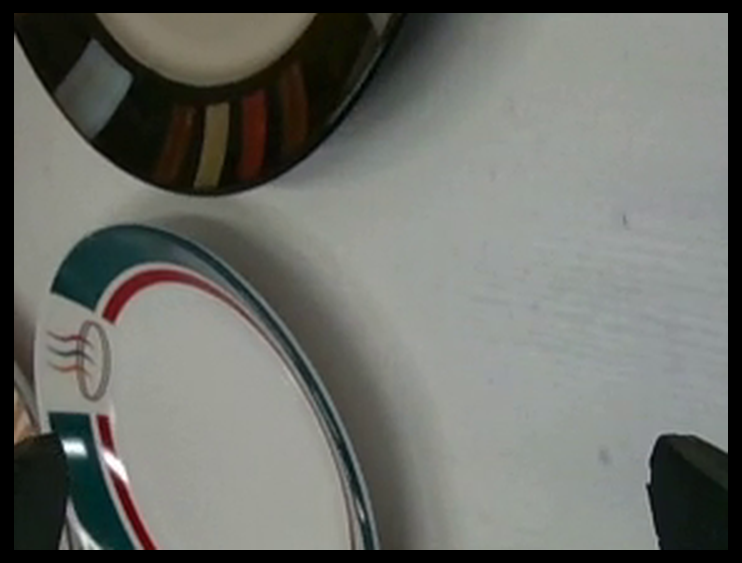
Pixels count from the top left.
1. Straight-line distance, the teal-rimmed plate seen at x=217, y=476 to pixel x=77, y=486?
8.4 centimetres.
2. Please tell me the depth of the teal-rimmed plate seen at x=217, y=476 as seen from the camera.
38.2 centimetres.
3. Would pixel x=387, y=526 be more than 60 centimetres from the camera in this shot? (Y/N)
N.
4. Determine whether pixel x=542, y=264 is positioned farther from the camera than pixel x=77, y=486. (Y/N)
N.
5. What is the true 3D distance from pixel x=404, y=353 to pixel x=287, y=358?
4.3 centimetres.
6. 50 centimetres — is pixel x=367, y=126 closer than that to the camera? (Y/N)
Y.
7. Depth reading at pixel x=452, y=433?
29.0 centimetres.
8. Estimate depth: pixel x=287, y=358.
31.6 centimetres.
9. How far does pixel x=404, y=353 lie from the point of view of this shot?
29.5 centimetres.
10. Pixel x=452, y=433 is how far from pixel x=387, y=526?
5.0 centimetres.
